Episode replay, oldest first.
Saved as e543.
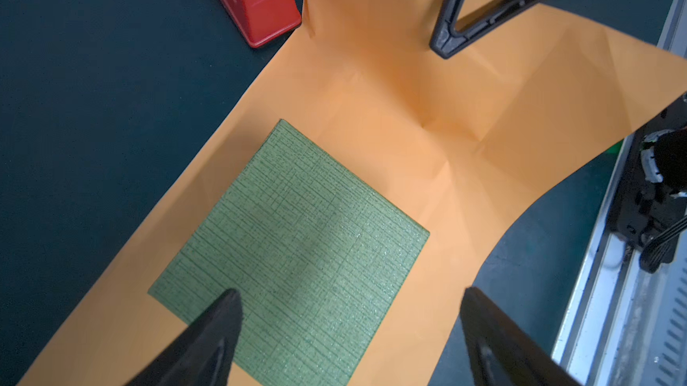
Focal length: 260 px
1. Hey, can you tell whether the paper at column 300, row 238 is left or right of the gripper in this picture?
left
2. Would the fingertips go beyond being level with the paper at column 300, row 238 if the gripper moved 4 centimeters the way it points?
no
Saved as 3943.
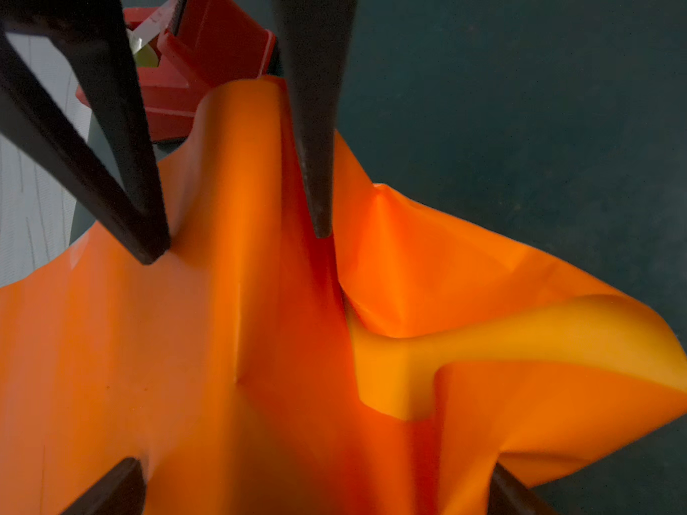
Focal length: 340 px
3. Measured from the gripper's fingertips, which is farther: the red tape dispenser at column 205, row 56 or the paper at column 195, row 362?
the red tape dispenser
